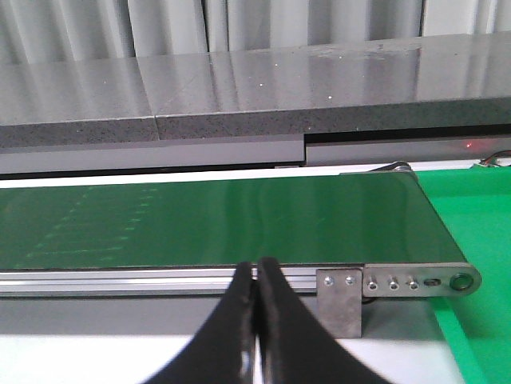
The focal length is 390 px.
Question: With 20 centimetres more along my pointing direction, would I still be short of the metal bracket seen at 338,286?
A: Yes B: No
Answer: B: No

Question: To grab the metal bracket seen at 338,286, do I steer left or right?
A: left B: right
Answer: B: right

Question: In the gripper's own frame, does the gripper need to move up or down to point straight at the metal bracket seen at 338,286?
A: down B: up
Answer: A: down

